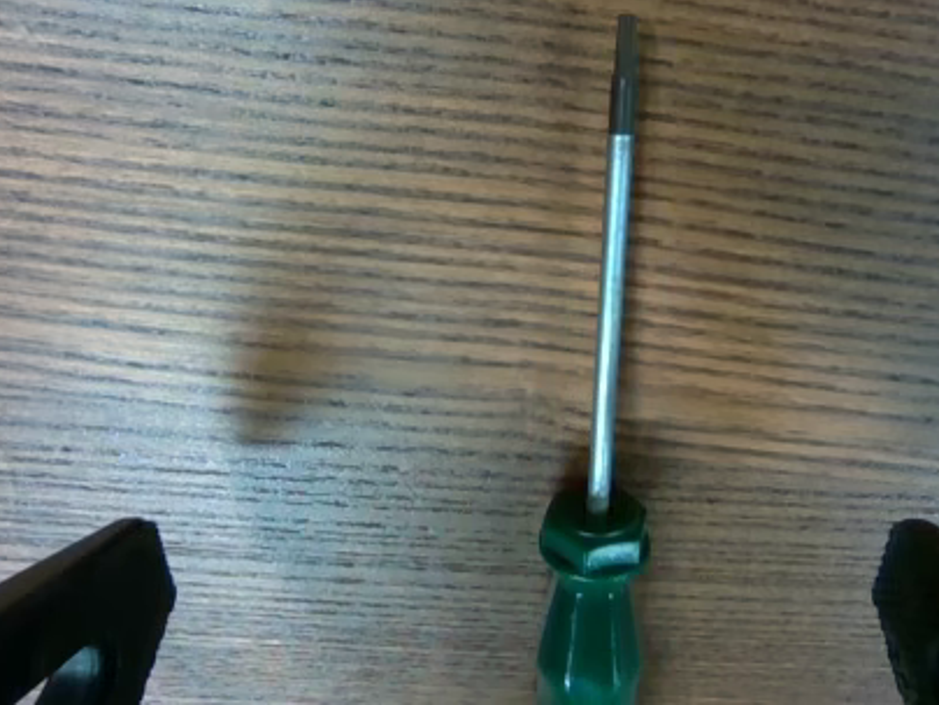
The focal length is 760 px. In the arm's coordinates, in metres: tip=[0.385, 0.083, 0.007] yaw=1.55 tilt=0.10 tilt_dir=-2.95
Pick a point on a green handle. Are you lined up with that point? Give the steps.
Green handle: at (593, 617)
Where the gripper would land: (526, 466)
Offset right in the image ≈ 0.010 m
Offset up in the image ≈ -0.016 m
Image right, in the arm's axes = (cos(yaw), sin(yaw)) = (cos(1.55), sin(1.55)) = (0.021, 1.000)
Image up, in the arm's axes = (-sin(yaw), cos(yaw)) = (-1.000, 0.021)
Move = offset right · image right + offset up · image up = 0.010 · (0.021, 1.000) + (-0.016) · (-1.000, 0.021) = (0.016, 0.010) m
New position = tip + move = (0.385, 0.083) + (0.016, 0.010) = (0.401, 0.093) m
Distance to move = √(0.016² + 0.010²) = 0.019 m
Lined up (within 0.02 m)? 0.019 < 0.02, so yes
